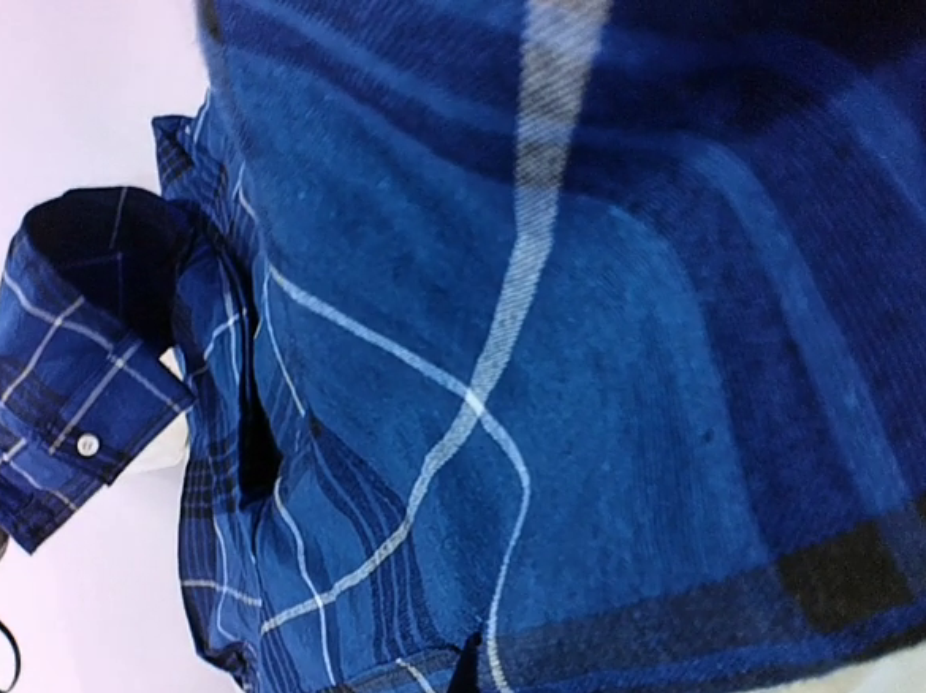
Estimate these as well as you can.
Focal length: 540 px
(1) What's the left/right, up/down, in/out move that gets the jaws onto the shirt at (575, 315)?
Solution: Should be 0.011 m right, 0.062 m up and 0.014 m forward.
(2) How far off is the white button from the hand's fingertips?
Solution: Looks like 0.256 m.
